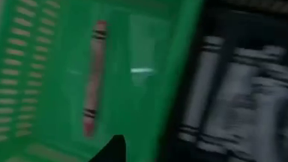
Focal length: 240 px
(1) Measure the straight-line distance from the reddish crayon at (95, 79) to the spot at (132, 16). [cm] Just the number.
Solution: 6
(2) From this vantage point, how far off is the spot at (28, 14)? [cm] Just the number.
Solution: 16
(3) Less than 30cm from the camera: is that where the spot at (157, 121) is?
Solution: Yes.
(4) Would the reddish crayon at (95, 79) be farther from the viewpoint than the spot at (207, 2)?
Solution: Yes.
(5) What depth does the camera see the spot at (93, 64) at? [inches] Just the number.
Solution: 7
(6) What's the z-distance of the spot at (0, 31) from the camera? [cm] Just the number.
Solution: 15
